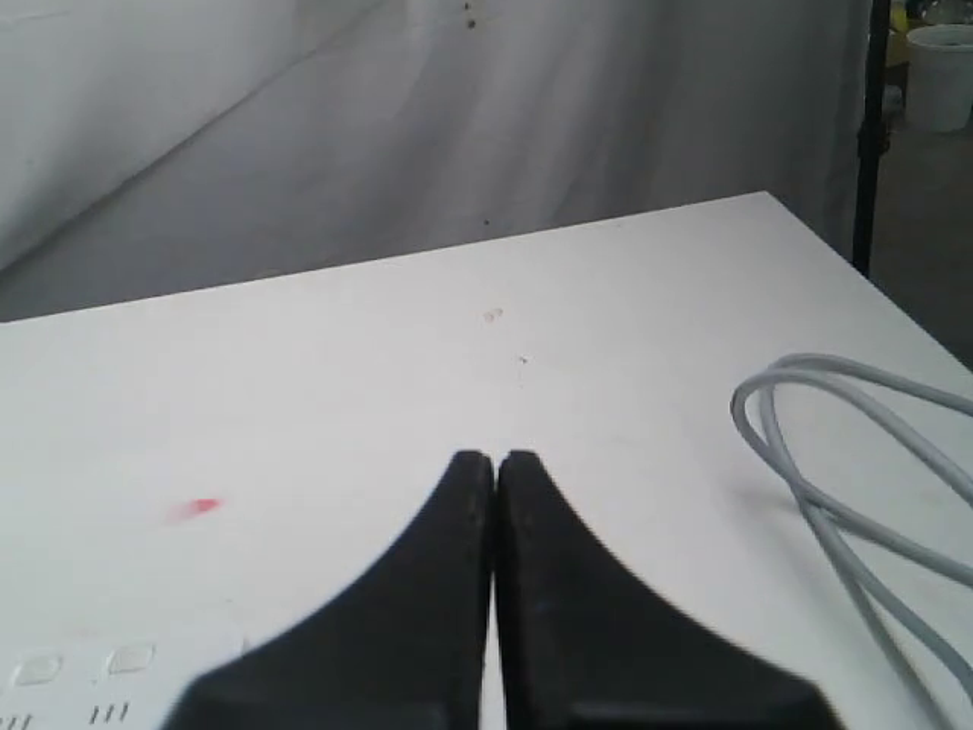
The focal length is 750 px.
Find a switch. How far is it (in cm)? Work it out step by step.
Position in the image: (133, 657)
Edge pixels: (110, 662), (152, 656)
Span in the image = sqrt((152 - 110)^2 + (662 - 656)^2) = 42 px
True span: about 1.9 cm
Depth = focal length * true span / span in the image = 750 * 1.9 / 42 = 33.9 cm
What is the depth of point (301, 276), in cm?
68.1
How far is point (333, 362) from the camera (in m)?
0.56
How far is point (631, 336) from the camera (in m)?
0.54
